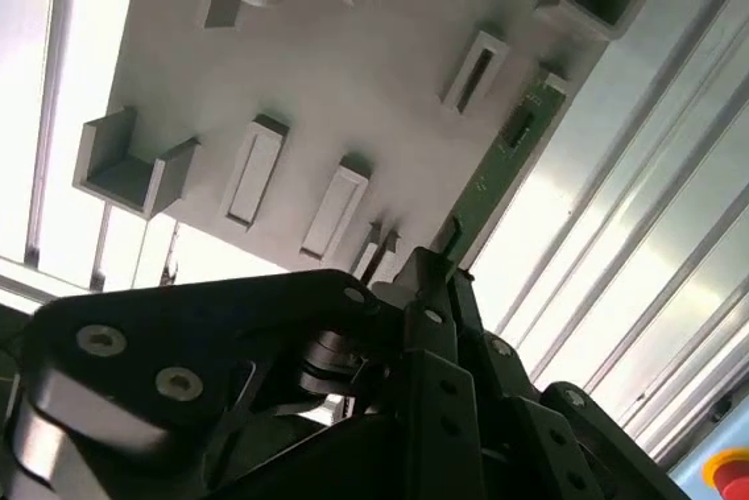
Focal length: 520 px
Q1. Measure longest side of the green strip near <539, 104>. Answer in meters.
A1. Somewhere around 0.059 m.

